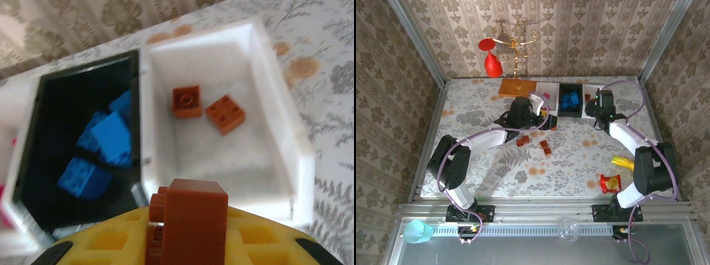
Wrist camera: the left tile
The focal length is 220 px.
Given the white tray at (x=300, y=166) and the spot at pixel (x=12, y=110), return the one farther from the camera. the spot at pixel (x=12, y=110)
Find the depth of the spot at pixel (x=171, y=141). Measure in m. about 0.24 m
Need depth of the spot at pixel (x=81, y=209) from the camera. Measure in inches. about 10 in
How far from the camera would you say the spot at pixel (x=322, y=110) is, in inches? about 9 in
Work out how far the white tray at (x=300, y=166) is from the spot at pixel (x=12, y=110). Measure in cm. about 33 cm
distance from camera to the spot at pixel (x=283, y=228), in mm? about 68 mm
